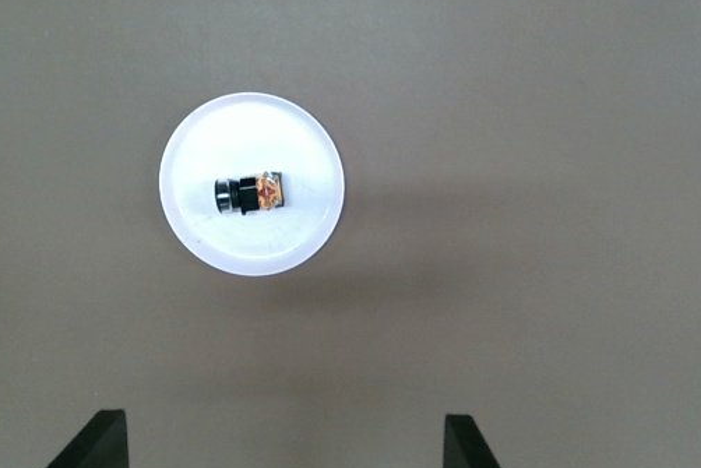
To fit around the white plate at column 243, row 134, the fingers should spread 18.4 cm.
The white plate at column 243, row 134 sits 53.7 cm from the camera.
